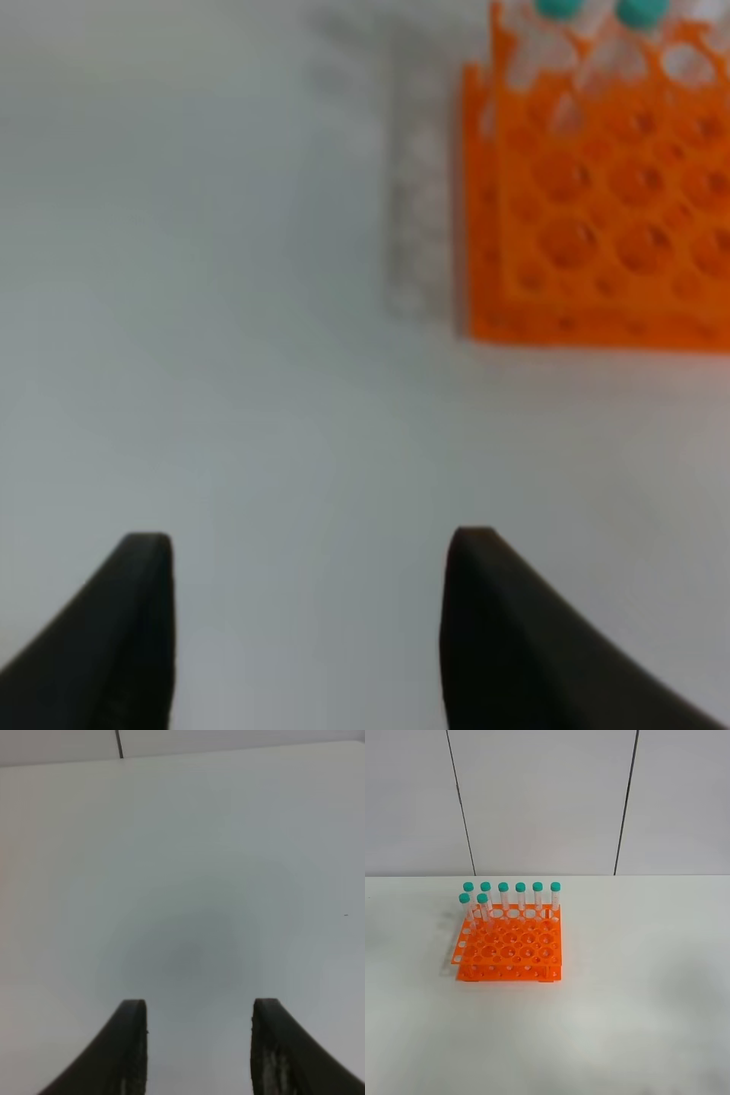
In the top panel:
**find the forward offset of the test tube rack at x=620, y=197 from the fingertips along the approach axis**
0.348 metres

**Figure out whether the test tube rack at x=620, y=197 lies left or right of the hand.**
Right

